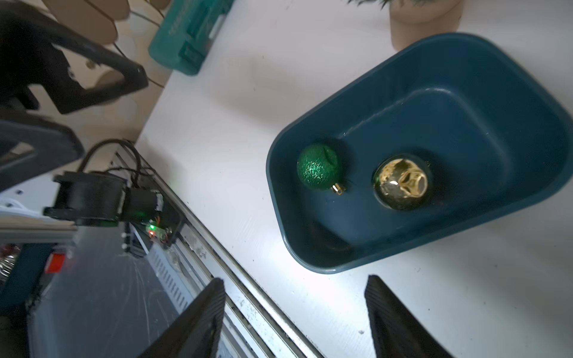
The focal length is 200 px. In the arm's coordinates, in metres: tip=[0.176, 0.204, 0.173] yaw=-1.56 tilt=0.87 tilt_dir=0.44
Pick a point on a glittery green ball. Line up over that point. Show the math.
Glittery green ball: at (319, 164)
Spot straight below the gripper: (344, 266)
Error right in the image ≈ -0.024 m
Error up in the image ≈ 0.104 m
Image right, in the arm's axes = (cos(yaw), sin(yaw)) = (cos(-1.56), sin(-1.56)) = (0.011, -1.000)
Image up, in the arm's axes = (-sin(yaw), cos(yaw)) = (1.000, 0.011)
Move = error right · image right + error up · image up = -0.024 · (0.011, -1.000) + 0.104 · (1.000, 0.011) = (0.104, 0.025) m
Target = tip + move = (0.176, 0.204) + (0.104, 0.025) = (0.280, 0.229) m
Length of the move = √(0.104² + 0.025²) = 0.107 m
Lined up before moving (within 0.02 m)? 0.107 ≥ 0.02, so no
